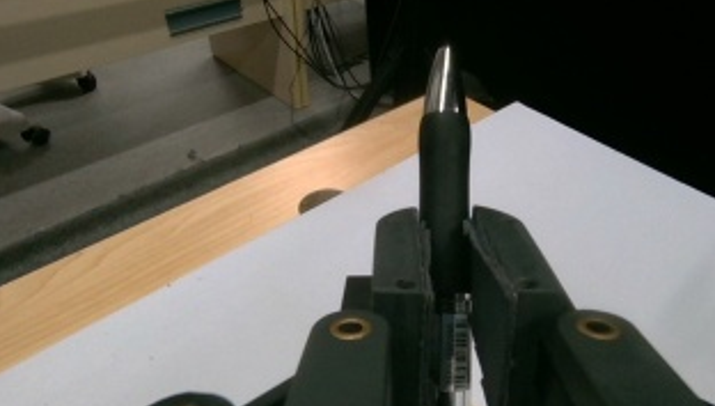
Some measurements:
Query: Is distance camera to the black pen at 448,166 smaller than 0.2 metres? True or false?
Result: True
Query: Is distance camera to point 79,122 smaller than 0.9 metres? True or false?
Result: False
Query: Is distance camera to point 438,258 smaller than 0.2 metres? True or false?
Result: True
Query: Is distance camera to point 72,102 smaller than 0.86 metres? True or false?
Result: False
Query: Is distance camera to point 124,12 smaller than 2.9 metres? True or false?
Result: True
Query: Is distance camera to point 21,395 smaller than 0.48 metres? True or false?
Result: True
